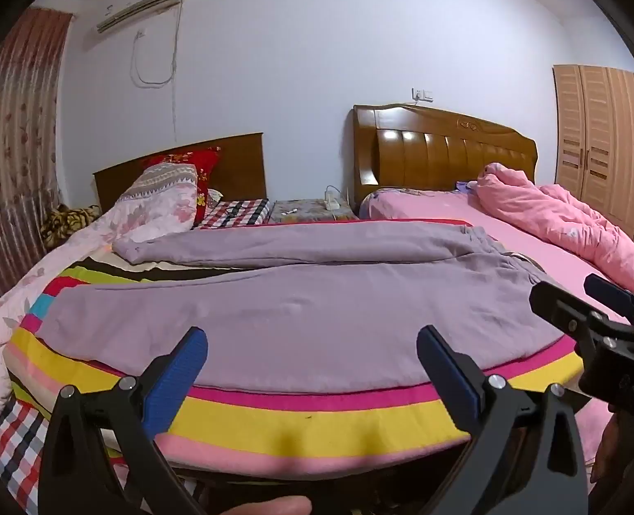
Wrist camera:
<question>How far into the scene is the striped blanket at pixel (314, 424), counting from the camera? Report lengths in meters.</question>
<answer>approx. 0.178 m</answer>
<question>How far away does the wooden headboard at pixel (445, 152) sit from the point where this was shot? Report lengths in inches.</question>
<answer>approx. 59.3 in</answer>
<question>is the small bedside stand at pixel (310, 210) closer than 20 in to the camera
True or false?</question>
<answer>false</answer>
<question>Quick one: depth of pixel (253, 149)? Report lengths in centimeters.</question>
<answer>approx. 154.4 cm</answer>
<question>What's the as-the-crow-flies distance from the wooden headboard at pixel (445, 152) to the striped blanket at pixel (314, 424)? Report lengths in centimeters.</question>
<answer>approx. 182.6 cm</answer>
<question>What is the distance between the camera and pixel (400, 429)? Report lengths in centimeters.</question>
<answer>approx. 16.5 cm</answer>
